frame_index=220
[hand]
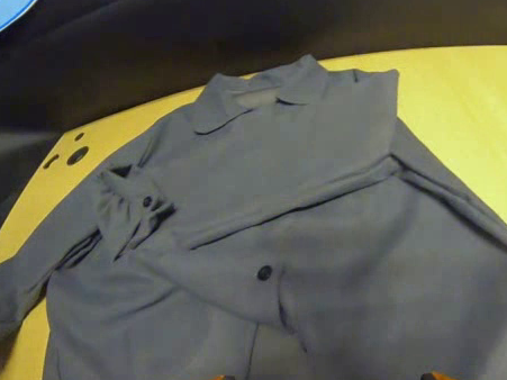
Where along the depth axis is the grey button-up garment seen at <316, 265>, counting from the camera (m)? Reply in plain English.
The scene depth at the grey button-up garment seen at <316, 265> is 0.289 m.
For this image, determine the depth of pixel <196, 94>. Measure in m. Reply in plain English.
Measured from the camera, pixel <196, 94> is 0.657 m away.
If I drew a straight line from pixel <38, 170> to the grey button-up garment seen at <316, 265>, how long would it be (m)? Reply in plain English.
Going straight from pixel <38, 170> to the grey button-up garment seen at <316, 265> covers 0.714 m.
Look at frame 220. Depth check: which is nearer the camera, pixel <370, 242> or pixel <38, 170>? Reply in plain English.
Of pixel <370, 242> and pixel <38, 170>, the one in front from the camera's view is pixel <370, 242>.
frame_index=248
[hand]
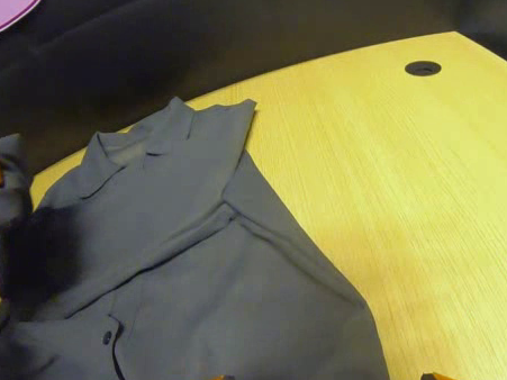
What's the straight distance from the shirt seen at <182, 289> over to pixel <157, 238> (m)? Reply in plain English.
The shirt seen at <182, 289> and pixel <157, 238> sit about 0.075 m from each other.
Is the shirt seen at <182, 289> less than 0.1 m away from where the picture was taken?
No
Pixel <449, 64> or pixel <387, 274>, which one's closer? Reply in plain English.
In this photo, of pixel <387, 274> and pixel <449, 64>, the one closer to the camera is pixel <387, 274>.
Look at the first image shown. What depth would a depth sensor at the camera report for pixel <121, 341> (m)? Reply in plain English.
The estimated depth of pixel <121, 341> from the camera is 0.302 m.
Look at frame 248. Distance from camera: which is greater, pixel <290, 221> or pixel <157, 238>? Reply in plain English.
Checking pixel <290, 221> against pixel <157, 238>, the farther from the camera turns out to be pixel <157, 238>.
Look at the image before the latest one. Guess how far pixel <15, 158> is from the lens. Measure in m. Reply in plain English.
The range from the camera to pixel <15, 158> is 0.784 m.
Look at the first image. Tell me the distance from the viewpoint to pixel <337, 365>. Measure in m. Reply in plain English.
From the lens, pixel <337, 365> is about 0.215 m away.
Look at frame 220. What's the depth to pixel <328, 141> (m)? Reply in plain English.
The depth of pixel <328, 141> is 0.405 m.
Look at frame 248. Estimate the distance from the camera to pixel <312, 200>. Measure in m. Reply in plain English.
The distance from the camera to pixel <312, 200> is 0.345 m.
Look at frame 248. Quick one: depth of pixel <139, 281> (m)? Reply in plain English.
Pixel <139, 281> appears at a camera distance of 0.344 m.
